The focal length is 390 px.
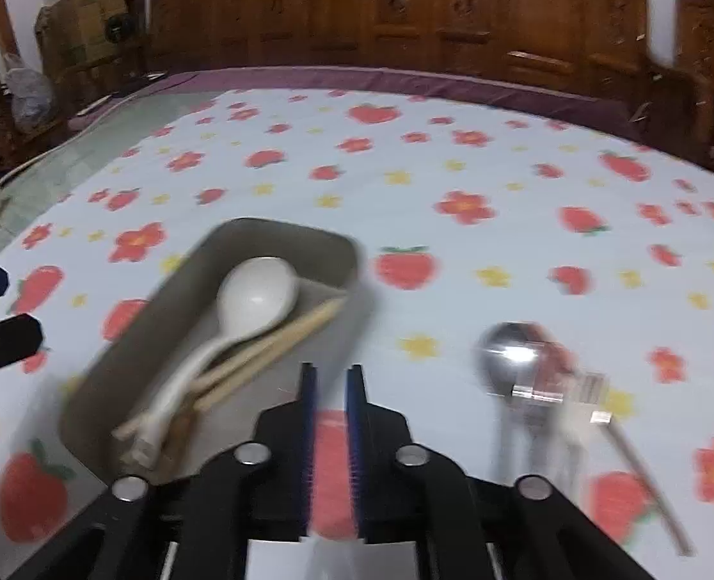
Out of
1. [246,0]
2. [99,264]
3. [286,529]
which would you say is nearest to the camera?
[286,529]

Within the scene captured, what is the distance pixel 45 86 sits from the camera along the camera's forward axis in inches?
48.73

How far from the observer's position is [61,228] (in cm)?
41.8

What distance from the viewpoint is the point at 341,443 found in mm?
220

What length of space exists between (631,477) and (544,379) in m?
0.091

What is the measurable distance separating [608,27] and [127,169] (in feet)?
4.266

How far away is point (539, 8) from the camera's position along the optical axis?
0.872 m

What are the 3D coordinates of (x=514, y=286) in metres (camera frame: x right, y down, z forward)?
(0.126, -0.002, 0.298)

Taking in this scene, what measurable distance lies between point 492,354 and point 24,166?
0.945m

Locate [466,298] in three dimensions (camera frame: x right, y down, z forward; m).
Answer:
(0.084, 0.006, 0.293)

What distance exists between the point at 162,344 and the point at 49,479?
0.139 meters

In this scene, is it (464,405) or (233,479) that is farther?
(464,405)

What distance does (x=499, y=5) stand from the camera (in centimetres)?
92.1

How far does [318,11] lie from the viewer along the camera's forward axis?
116.0 cm

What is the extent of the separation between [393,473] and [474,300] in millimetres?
229

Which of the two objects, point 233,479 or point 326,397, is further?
point 326,397

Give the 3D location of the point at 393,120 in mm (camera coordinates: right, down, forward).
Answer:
(56, -249, 544)

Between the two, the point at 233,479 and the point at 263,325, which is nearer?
the point at 233,479

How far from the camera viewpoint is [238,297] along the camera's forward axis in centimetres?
27.7

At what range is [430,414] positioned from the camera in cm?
23.0

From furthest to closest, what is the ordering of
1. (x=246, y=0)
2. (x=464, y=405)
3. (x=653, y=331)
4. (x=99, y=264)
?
(x=246, y=0) > (x=99, y=264) > (x=653, y=331) > (x=464, y=405)

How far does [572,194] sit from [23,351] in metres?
0.483

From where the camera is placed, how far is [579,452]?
19.9cm
